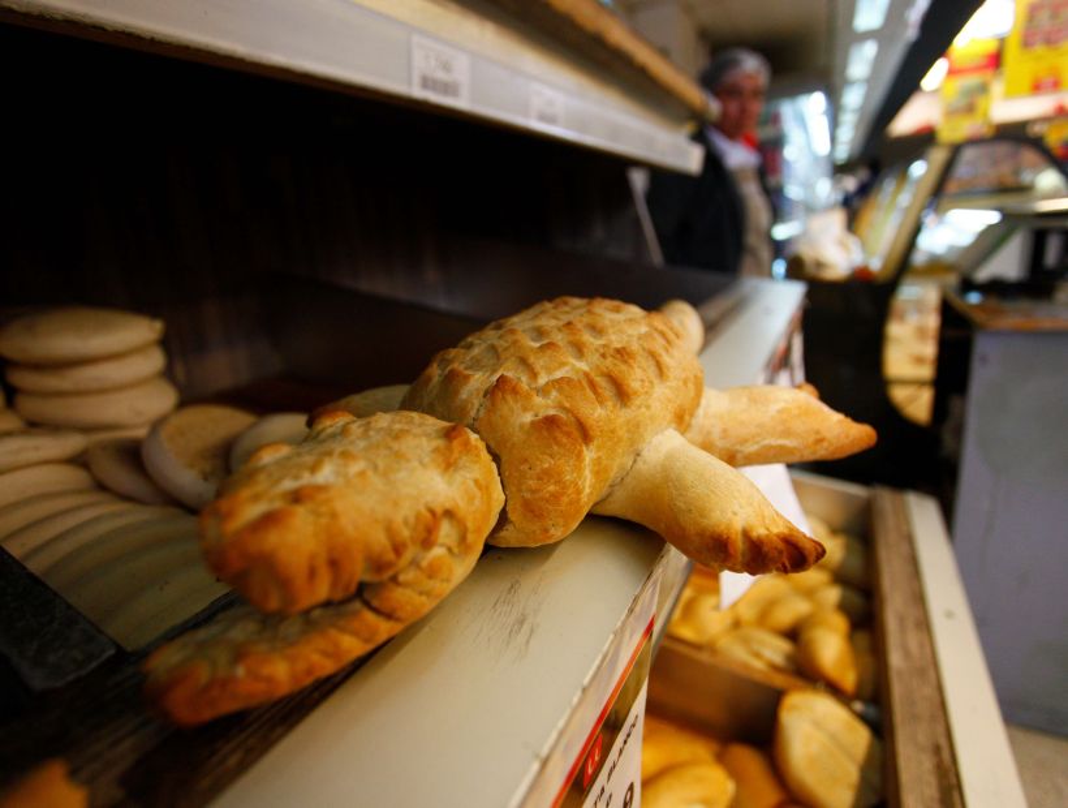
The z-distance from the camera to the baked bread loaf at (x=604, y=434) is 30.4 centimetres.
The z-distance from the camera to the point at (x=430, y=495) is 23.8 centimetres.
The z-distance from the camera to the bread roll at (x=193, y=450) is 49.4 centimetres.
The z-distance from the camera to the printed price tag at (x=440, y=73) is 40.8 centimetres.
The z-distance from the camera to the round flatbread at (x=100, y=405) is 54.0 centimetres.
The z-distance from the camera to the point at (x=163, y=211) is 74.1 centimetres.
